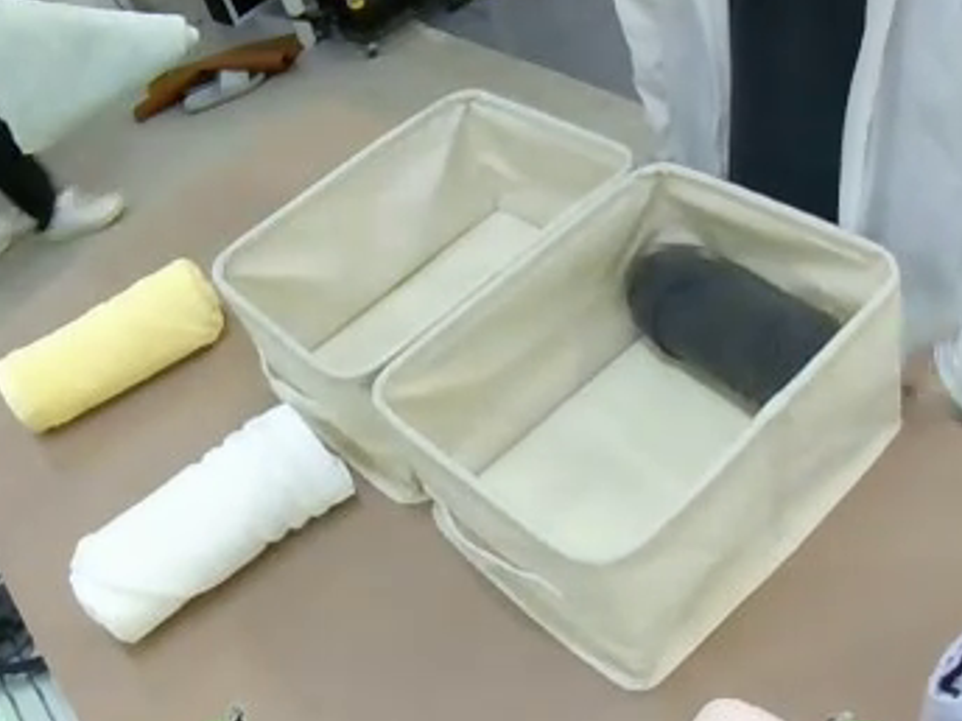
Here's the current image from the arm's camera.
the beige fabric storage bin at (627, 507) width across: 316 mm
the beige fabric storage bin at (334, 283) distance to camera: 847 mm
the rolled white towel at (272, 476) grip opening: 80 mm
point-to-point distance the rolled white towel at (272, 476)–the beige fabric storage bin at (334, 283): 215 mm
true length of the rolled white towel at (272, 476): 210 mm
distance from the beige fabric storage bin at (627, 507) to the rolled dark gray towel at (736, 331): 142 mm
